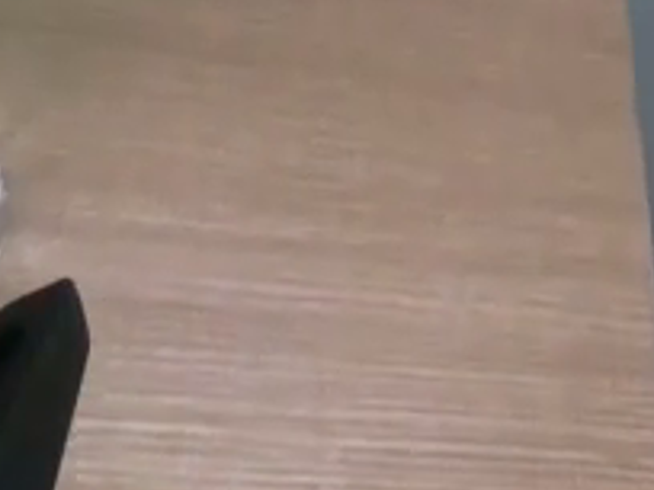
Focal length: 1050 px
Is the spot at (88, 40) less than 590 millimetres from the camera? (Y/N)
Y

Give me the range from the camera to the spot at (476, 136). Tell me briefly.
365 millimetres or so.

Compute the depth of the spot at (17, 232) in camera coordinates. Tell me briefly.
333 millimetres, roughly.

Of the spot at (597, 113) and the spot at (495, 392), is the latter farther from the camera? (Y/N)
N

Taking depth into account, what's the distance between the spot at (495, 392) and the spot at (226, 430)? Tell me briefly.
Straight line: 85 millimetres.

